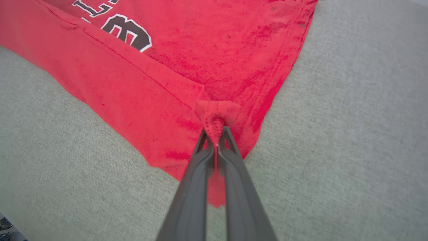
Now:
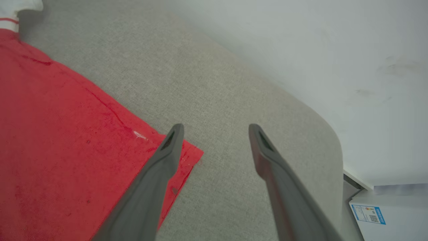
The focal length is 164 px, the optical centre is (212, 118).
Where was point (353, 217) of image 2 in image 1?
out of view
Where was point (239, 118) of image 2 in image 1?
[356, 28]
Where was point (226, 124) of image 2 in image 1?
[342, 36]
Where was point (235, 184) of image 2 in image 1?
[375, 106]
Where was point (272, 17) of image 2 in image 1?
out of view
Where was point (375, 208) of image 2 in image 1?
out of view
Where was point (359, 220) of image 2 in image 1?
out of view
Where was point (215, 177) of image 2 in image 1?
[344, 97]
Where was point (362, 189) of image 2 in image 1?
out of view
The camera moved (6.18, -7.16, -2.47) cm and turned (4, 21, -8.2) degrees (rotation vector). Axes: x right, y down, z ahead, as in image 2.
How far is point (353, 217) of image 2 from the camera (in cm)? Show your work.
Match in image 1: out of view, so can't triangulate
Depth by eye ≈ 76.6 cm
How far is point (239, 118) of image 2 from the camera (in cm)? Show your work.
Match in image 1: (356, 28)
Lens distortion: too large to triangulate
Depth by eye ≈ 27.0 cm
